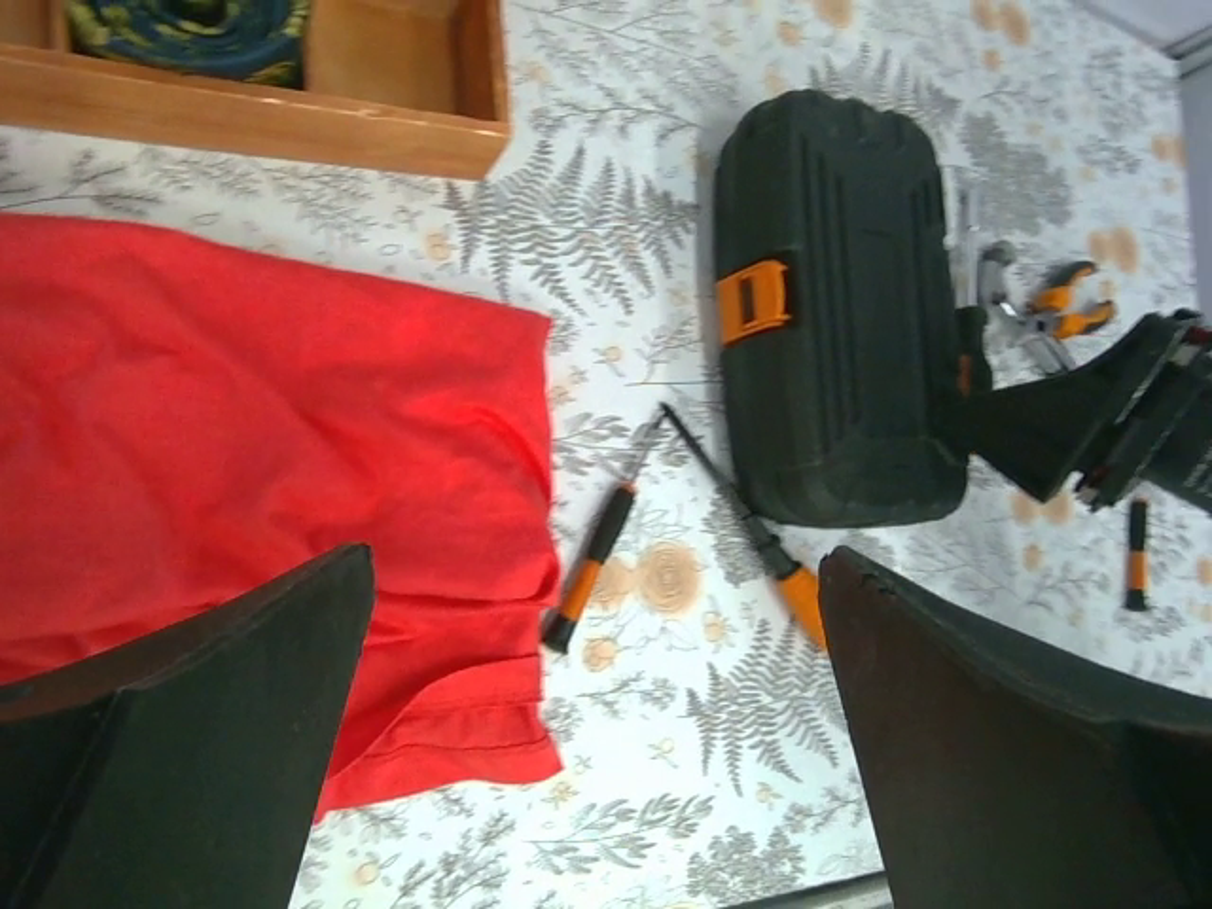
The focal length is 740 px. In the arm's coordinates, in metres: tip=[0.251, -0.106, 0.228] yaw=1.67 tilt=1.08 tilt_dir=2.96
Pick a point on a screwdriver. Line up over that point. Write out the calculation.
Screwdriver: at (561, 623)
Spot straight below the gripper: (400, 560)
Gap right in the image: about 0.084 m
Gap up in the image: about -0.031 m
Image right, in the arm's axes = (cos(yaw), sin(yaw)) = (cos(1.67), sin(1.67)) = (-0.099, 0.995)
Image up, in the arm's axes = (-sin(yaw), cos(yaw)) = (-0.995, -0.099)
Move = gap right * image right + gap up * image up = 0.084 * (-0.099, 0.995) + (-0.031) * (-0.995, -0.099) = (0.023, 0.087) m
Goal = tip + move = (0.251, -0.106) + (0.023, 0.087) = (0.274, -0.019) m
Length of the move = sqrt(0.023^2 + 0.087^2) = 0.090 m
Lined up to begin with (within 0.02 m)? 0.090 >= 0.02, so no
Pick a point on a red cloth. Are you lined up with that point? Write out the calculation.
Red cloth: at (220, 415)
Spot straight below the gripper: (400, 560)
Gap right in the image: about -0.072 m
Gap up in the image: about 0.056 m
Image right, in the arm's axes = (cos(yaw), sin(yaw)) = (cos(1.67), sin(1.67)) = (-0.099, 0.995)
Image up, in the arm's axes = (-sin(yaw), cos(yaw)) = (-0.995, -0.099)
Move = gap right * image right + gap up * image up = -0.072 * (-0.099, 0.995) + 0.056 * (-0.995, -0.099) = (-0.049, -0.077) m
Goal = tip + move = (0.251, -0.106) + (-0.049, -0.077) = (0.202, -0.183) m
Length of the move = sqrt((-0.049)^2 + (-0.077)^2) = 0.091 m
Lined up (within 0.02 m)? 0.091 >= 0.02, so no
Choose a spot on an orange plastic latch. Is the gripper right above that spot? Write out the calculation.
Orange plastic latch: at (750, 294)
Spot straight below the gripper: (400, 560)
Gap right in the image: about 0.177 m
Gap up in the image: about 0.143 m
Image right, in the arm's axes = (cos(yaw), sin(yaw)) = (cos(1.67), sin(1.67)) = (-0.099, 0.995)
Image up, in the arm's axes = (-sin(yaw), cos(yaw)) = (-0.995, -0.099)
Move = gap right * image right + gap up * image up = 0.177 * (-0.099, 0.995) + 0.143 * (-0.995, -0.099) = (-0.160, 0.162) m
Goal = tip + move = (0.251, -0.106) + (-0.160, 0.162) = (0.091, 0.056) m
Length of the move = sqrt((-0.160)^2 + 0.162^2) = 0.228 m
Lined up (within 0.02 m)? 0.228 >= 0.02, so no
